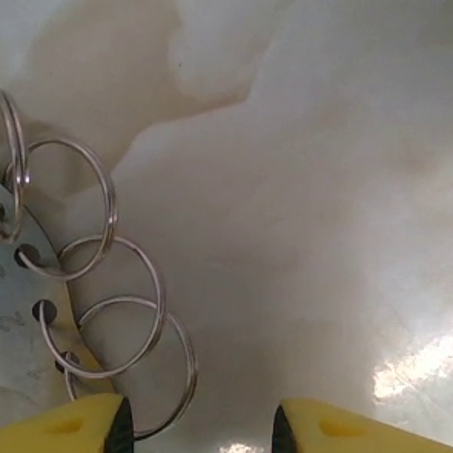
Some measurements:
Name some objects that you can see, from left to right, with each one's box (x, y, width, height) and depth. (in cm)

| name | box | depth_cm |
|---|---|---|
| metal key ring | [18, 137, 100, 146] | 10.1 |
| metal key ring | [34, 235, 133, 146] | 10.3 |
| metal key ring | [64, 295, 134, 146] | 10.3 |

